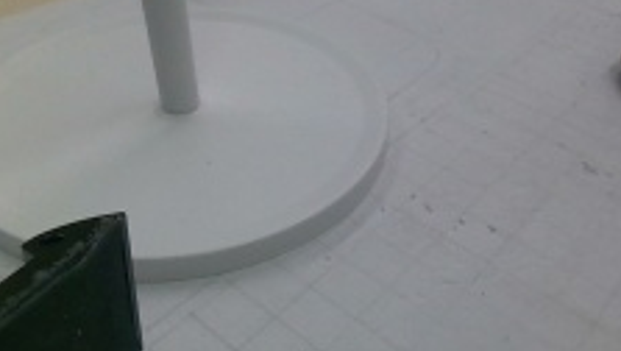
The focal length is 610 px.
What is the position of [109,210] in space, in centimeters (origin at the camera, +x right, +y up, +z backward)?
(-8.1, -1.5, -25.3)

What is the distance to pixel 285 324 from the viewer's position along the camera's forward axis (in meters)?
0.222

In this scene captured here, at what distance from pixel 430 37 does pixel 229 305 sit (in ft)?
0.789

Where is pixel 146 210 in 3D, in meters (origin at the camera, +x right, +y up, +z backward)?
(-0.066, -0.015, -0.254)

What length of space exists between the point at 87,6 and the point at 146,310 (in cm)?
25.8

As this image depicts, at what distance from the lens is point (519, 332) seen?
21.9 cm

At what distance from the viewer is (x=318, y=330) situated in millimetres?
220

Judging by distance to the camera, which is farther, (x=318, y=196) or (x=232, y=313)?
(x=318, y=196)

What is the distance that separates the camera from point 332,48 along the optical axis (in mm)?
359

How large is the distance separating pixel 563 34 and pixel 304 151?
0.229m

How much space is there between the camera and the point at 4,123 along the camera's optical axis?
297 mm

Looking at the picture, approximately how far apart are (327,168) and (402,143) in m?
0.052

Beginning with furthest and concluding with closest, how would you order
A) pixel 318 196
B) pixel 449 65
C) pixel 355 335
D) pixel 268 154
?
pixel 449 65
pixel 268 154
pixel 318 196
pixel 355 335

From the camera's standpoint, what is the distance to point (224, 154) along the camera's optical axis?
28.2cm

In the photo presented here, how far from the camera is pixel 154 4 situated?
0.891 ft

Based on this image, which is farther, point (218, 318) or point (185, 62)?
point (185, 62)

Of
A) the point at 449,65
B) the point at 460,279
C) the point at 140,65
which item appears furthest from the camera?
the point at 449,65

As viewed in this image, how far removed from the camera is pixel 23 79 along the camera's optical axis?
32.6cm

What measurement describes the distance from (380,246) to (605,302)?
0.094 m

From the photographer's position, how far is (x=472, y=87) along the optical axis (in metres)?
0.350

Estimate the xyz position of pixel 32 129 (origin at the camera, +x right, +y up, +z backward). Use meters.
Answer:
(-0.128, 0.021, -0.293)

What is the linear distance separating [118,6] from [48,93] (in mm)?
119

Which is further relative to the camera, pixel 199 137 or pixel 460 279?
pixel 199 137
